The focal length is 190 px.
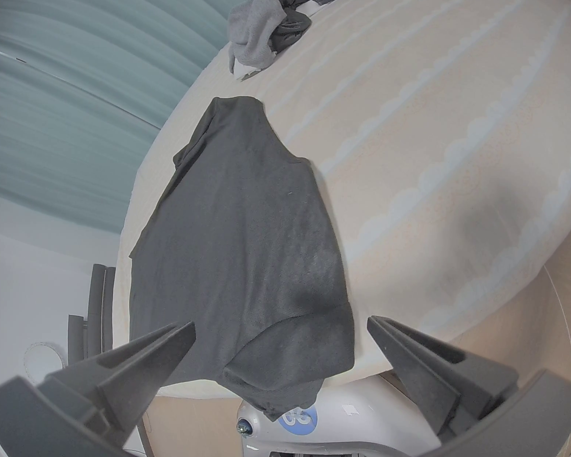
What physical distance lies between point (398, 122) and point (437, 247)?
109mm

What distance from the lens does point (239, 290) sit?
0.186 metres

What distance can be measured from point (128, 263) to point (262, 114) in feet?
2.457

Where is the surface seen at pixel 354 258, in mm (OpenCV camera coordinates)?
(52, 23, 137)

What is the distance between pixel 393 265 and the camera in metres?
0.120

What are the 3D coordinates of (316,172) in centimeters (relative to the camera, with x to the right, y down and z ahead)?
(3.0, -5.4, 18.0)

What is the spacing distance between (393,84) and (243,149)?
0.663ft

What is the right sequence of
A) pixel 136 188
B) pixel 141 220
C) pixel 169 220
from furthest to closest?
pixel 136 188 → pixel 141 220 → pixel 169 220

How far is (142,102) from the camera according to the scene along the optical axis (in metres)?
1.067

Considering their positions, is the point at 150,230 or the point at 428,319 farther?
the point at 150,230

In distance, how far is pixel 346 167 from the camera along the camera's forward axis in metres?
0.161

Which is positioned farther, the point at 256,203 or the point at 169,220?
the point at 169,220

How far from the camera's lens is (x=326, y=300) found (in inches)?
5.23

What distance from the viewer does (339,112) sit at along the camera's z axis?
0.181m

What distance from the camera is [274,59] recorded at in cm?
31.6

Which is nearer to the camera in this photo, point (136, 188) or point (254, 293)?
point (254, 293)

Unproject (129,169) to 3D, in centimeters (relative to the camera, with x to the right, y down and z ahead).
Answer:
(-152.0, -57.5, 146.1)

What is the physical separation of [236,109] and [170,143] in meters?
0.532

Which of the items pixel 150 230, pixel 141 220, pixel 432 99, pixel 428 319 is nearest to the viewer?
pixel 428 319

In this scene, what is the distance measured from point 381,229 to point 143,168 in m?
1.389

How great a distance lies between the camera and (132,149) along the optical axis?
133.0 centimetres

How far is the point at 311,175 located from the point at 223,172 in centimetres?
15.8

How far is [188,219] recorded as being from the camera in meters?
0.304
